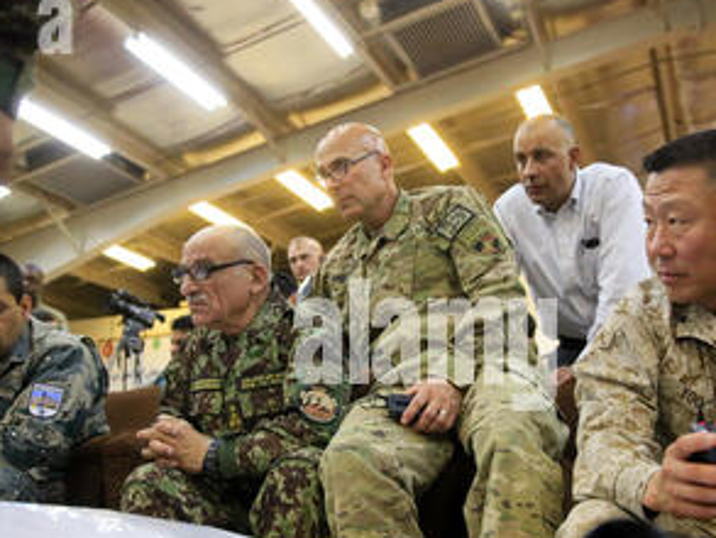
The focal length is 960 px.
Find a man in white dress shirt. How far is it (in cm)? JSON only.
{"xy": [573, 231], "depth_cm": 308.2}
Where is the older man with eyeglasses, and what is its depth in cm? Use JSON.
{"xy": [238, 407], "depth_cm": 244.5}
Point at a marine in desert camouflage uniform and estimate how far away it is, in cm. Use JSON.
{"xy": [431, 365], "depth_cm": 225.7}
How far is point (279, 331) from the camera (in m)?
2.525
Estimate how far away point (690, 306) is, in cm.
180.8
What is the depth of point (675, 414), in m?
1.817
